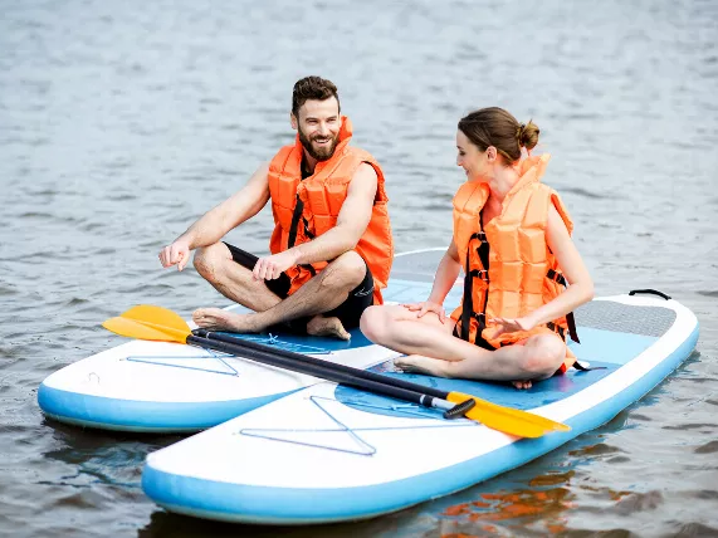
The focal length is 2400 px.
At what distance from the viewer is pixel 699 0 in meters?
42.2

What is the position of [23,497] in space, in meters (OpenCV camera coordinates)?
(-1.22, 0.83, 8.71)

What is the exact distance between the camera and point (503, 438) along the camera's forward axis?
8691mm

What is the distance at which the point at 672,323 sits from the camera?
11415mm

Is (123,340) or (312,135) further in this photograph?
(123,340)

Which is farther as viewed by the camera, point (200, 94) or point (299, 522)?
point (200, 94)

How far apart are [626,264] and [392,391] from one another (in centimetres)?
691

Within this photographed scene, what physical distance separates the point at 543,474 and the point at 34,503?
192 centimetres

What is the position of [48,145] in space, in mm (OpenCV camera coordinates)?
(-2954, -1178, 22863)

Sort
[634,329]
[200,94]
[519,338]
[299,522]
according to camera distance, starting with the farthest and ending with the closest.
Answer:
[200,94] > [634,329] > [519,338] > [299,522]

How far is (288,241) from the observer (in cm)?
1101

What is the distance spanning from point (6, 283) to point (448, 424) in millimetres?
6284

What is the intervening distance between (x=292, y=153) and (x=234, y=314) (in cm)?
79

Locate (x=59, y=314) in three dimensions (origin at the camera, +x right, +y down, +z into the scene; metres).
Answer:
(-1.65, 0.25, 13.22)

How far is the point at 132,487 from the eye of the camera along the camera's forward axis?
877 centimetres

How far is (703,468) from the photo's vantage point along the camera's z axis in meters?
9.37

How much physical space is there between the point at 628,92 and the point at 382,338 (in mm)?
18702

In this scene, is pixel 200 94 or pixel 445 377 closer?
pixel 445 377

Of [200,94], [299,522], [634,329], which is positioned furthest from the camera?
[200,94]

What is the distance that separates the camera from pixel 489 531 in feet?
26.8

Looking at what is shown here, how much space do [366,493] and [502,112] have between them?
210 centimetres

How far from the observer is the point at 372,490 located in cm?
789

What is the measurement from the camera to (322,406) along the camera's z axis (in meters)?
8.80
